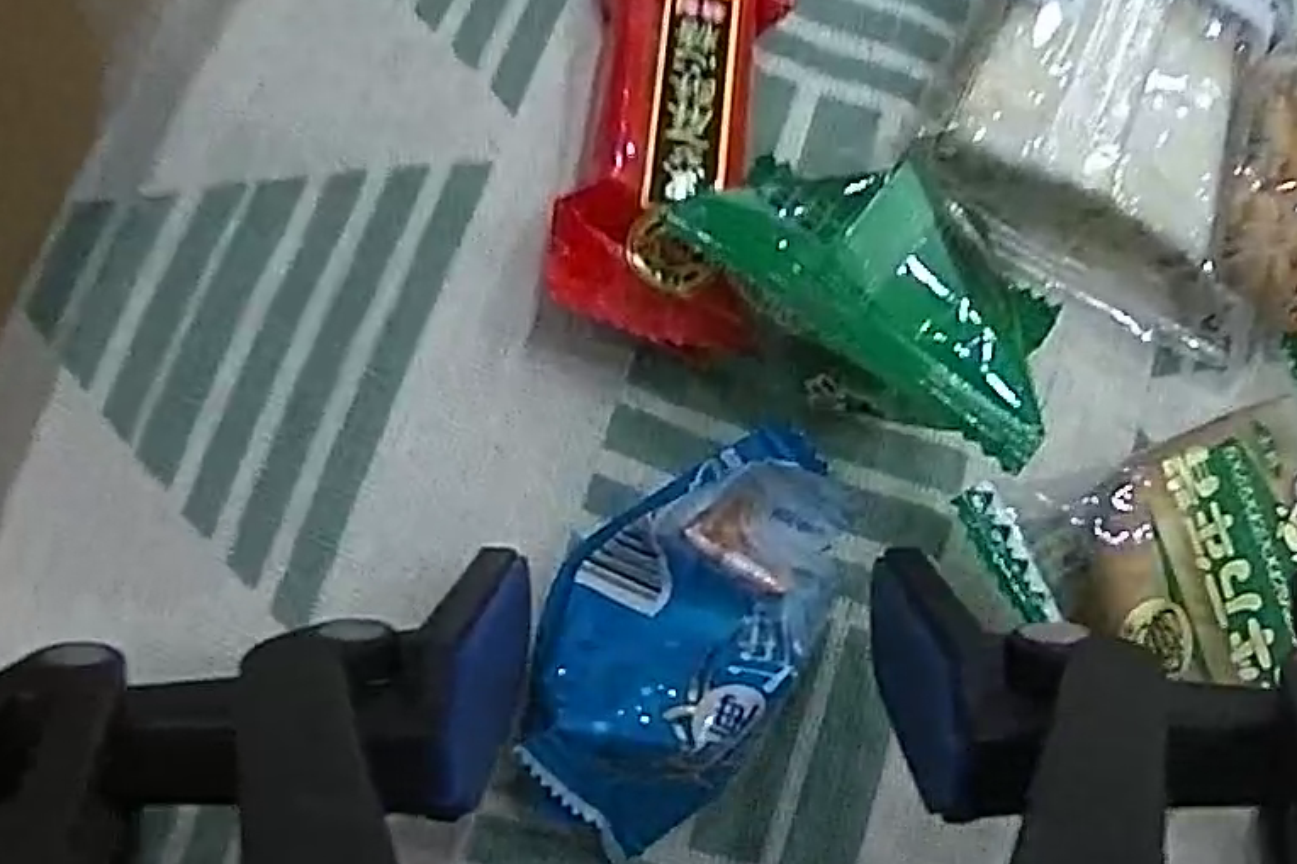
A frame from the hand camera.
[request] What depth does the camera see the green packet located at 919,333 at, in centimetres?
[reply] 14.9 centimetres
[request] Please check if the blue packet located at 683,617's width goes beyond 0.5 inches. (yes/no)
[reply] yes
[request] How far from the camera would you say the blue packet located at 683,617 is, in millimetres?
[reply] 143 millimetres
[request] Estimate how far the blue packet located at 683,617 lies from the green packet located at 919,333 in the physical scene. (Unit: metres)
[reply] 0.043 metres
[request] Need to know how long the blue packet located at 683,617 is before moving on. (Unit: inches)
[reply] 2.0 inches
